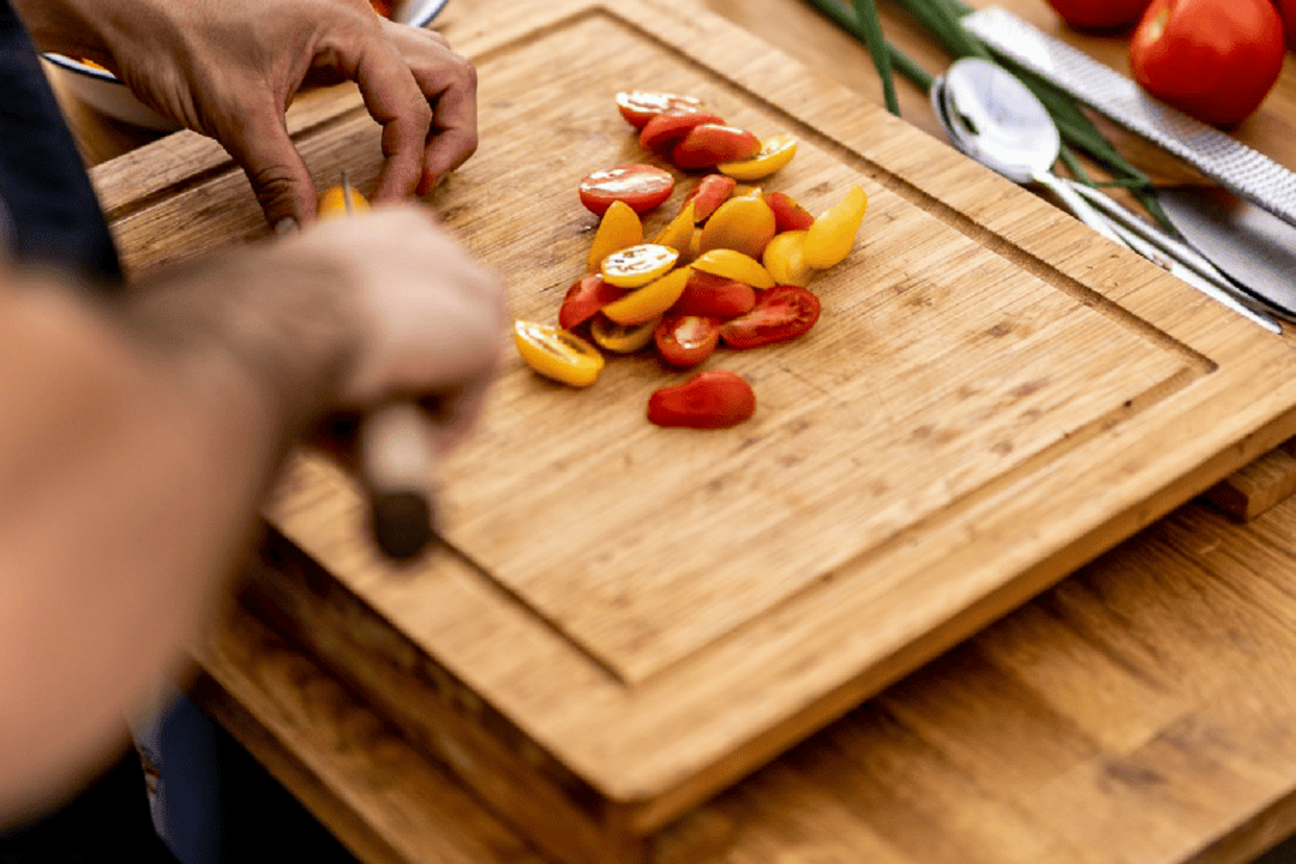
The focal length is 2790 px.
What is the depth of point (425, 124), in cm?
101.4
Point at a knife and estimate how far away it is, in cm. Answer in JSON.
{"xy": [394, 465], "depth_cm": 73.5}
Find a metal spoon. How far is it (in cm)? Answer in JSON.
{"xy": [1032, 157], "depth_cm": 108.6}
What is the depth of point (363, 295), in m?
0.748
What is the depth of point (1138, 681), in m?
0.909
